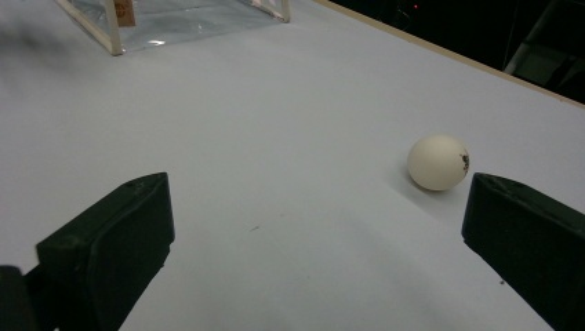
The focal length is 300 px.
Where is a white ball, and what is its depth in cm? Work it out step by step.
Position in the image: (438, 155)
Edges: (438, 135), (438, 189)
Size in pixels = 189 − 135 = 54 px
Real size ≈ 3.7 cm
Distance = focal length × real size / size in pixels = 300 × 3.7 / 54 = 20.6 cm
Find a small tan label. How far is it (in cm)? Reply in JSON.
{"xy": [123, 17], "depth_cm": 30.0}
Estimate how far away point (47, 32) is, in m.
0.336
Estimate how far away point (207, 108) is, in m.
0.262
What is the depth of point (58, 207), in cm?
17.2
